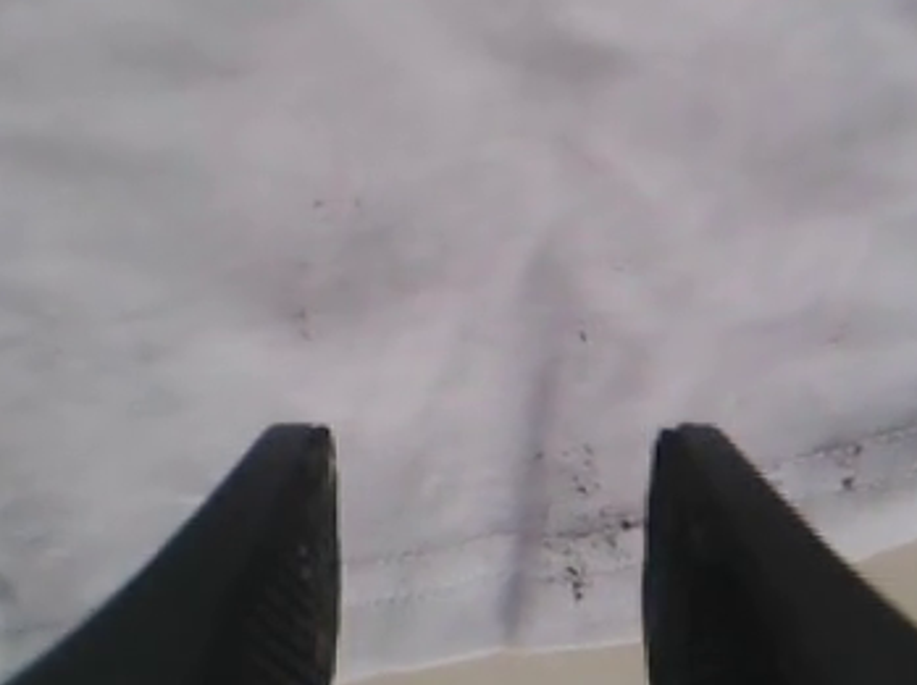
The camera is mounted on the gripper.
By how much, and which way, is the bottom hem located at (915, 460) off to the side of the gripper?
A: 7.4 centimeters left
B: 7.4 centimeters right
B: 7.4 centimeters right
How much farther forward along the gripper's pointing direction is the bottom hem located at (915, 460) than the fingertips?
A: 12.9 centimeters
B: 8.9 centimeters
B: 8.9 centimeters
